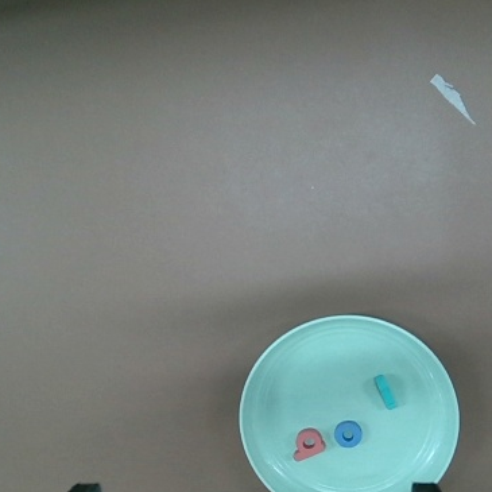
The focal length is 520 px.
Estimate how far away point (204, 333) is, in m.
0.498
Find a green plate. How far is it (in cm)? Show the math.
Location: (312, 379)
Edges: (240, 419), (458, 419)
Span in pixels = 458 − 240 = 218 px
Physical span ≈ 19.7 cm
Distance from the camera = focal length × physical span ÷ span in pixels = 520 × 19.7 ÷ 218 = 47.0 cm
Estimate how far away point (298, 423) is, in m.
0.498
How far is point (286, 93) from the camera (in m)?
0.460
